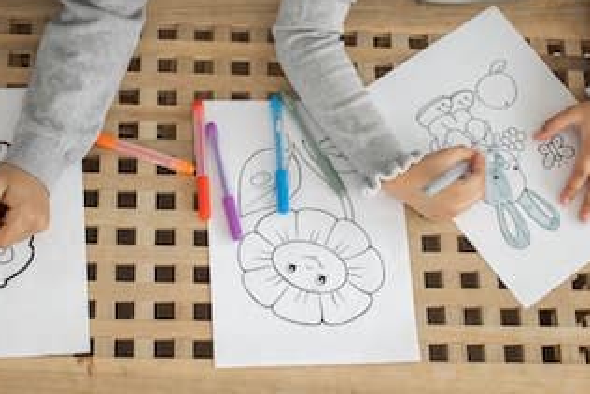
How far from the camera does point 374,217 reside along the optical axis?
90 centimetres

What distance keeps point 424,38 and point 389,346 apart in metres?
0.28

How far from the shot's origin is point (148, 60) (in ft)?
3.06

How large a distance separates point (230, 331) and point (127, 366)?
0.08 m

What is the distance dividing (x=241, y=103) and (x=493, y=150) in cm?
21

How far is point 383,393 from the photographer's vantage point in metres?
0.84

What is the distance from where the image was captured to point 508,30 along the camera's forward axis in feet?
3.21

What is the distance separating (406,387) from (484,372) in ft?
0.20

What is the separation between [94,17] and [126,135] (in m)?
0.10

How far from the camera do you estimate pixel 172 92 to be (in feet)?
3.04

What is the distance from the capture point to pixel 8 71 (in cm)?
90

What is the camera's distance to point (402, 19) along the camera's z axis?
0.97 metres

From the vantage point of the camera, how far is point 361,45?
0.96m

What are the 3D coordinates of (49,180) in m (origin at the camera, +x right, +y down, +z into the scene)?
(-0.19, -0.01, 0.86)

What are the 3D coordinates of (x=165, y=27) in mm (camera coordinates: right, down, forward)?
(-109, -143, 941)

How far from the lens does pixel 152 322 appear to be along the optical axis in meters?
0.84

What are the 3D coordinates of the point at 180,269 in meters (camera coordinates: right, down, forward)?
(-0.09, 0.06, 0.86)

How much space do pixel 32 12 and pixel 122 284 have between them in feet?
0.81
